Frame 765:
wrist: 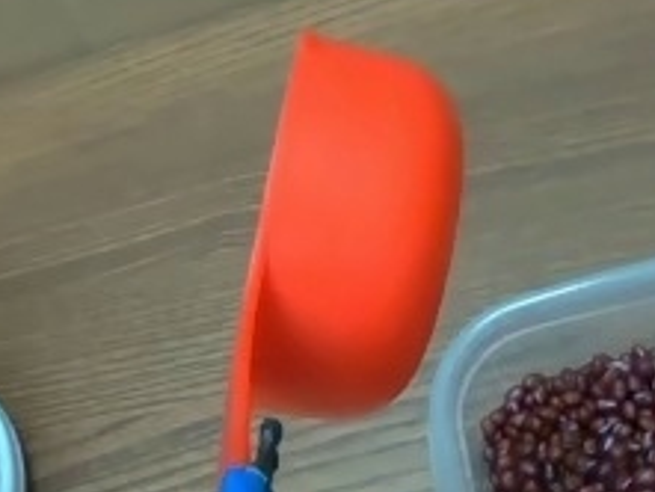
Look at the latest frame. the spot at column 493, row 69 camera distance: 48.5 cm
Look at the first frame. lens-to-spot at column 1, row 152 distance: 54.9 cm
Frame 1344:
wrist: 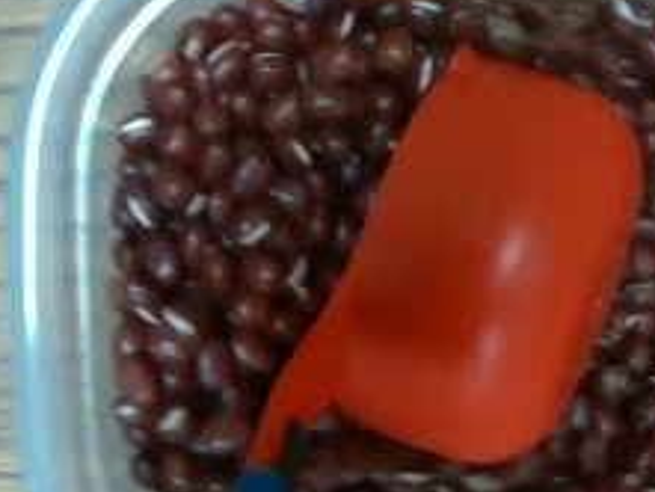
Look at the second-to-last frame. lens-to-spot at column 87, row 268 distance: 48.1 cm
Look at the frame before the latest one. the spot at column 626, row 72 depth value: 46.3 cm
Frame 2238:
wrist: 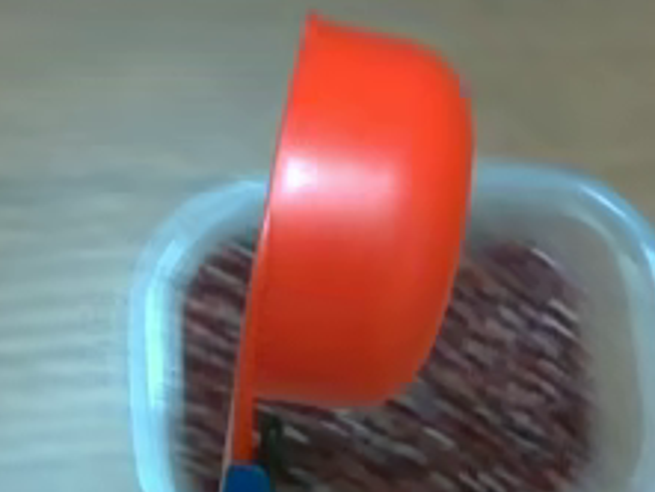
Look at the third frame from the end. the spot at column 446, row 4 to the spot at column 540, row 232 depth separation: 9.7 cm
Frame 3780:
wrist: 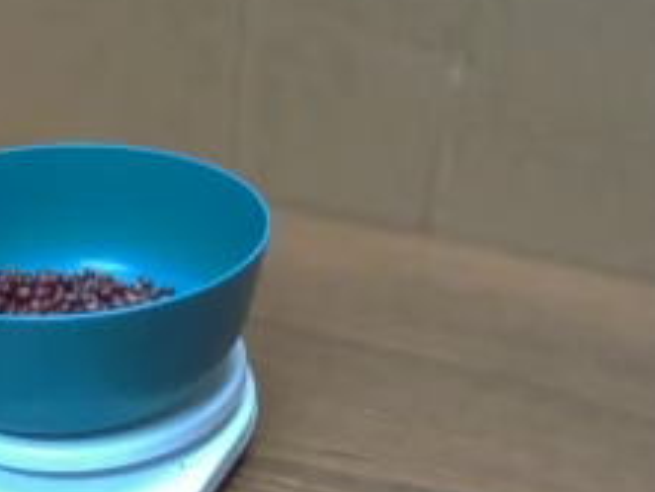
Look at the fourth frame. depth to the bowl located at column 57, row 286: 42.6 cm
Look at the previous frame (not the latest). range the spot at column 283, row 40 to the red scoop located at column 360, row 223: 24.5 cm
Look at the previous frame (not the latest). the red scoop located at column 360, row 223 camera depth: 13.3 cm
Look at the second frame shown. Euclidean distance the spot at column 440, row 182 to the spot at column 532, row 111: 1.7 cm
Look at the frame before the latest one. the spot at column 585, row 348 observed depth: 32.2 cm
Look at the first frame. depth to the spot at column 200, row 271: 46.1 cm
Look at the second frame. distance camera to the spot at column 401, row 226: 13.7 cm
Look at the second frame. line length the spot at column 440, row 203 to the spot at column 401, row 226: 0.6 cm
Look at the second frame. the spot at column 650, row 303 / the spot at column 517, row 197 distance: 4.6 cm
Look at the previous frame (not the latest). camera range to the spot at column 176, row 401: 26.4 cm
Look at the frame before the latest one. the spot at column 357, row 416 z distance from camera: 31.0 cm
